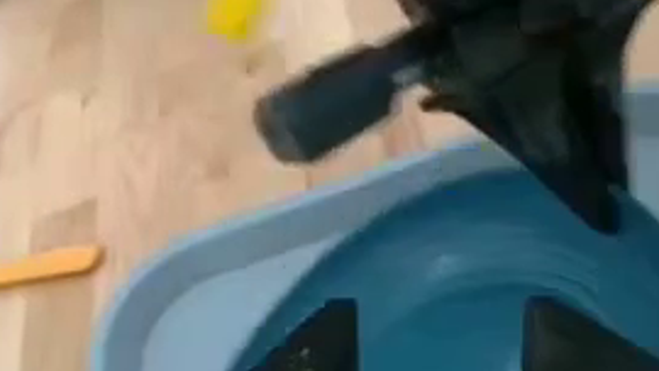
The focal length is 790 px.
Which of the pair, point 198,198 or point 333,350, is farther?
point 198,198

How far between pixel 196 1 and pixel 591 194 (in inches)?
15.98

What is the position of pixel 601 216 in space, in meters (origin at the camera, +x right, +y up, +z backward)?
(0.097, -0.011, -0.276)

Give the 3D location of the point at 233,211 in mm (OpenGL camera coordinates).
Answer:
(-56, -15, -471)

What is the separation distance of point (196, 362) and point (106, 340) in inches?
1.93

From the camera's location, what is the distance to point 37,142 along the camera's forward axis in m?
0.57

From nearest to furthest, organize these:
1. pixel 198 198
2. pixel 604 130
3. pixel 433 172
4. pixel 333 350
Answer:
pixel 333 350 → pixel 604 130 → pixel 433 172 → pixel 198 198

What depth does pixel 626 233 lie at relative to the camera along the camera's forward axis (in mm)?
294

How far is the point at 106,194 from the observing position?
51.7cm

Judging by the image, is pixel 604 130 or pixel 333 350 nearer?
pixel 333 350

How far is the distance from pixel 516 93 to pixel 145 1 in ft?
1.44

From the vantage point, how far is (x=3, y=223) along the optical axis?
1.752 ft

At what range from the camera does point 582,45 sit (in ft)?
0.80

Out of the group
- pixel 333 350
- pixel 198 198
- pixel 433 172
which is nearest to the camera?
pixel 333 350

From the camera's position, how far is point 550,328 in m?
0.09

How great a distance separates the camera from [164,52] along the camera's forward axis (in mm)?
578

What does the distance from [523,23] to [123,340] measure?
0.28m

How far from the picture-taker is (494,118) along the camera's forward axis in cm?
25.6

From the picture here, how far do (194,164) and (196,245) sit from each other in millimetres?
87

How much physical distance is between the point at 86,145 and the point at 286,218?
197mm

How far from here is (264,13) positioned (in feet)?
1.85

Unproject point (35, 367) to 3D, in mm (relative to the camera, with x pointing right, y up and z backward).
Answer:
(-168, -104, -457)
